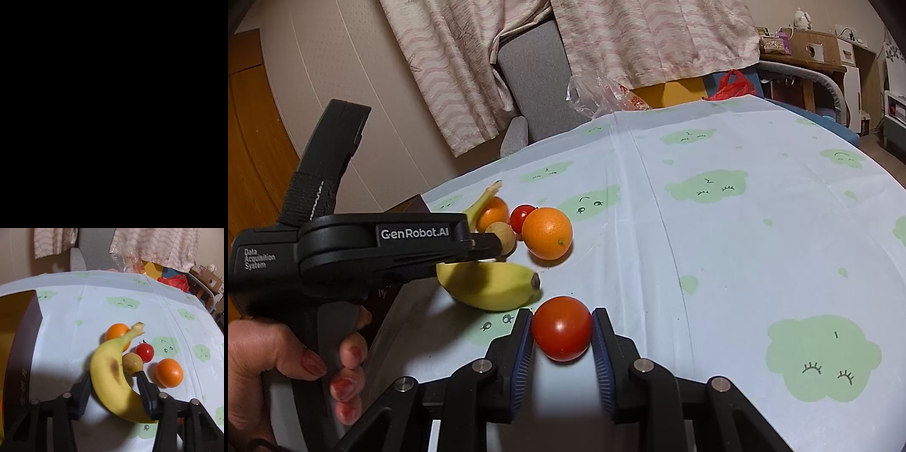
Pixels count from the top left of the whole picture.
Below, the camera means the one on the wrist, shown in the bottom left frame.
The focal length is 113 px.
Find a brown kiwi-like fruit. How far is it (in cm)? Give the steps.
Location: (132, 362)
Edges: (132, 352), (132, 376)
Apparent size = 376 - 352 = 24 px
True size ≈ 2.8 cm
Distance from the camera = focal length · true size / apparent size = 113 · 2.8 / 24 = 13.2 cm
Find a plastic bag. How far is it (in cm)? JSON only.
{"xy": [131, 261], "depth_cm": 47.5}
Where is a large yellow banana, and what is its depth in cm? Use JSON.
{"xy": [110, 362], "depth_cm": 10.4}
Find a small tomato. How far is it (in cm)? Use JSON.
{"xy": [144, 350], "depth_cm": 13.9}
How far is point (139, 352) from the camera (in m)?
0.139
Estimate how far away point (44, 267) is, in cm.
75.2
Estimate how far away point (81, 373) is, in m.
0.127
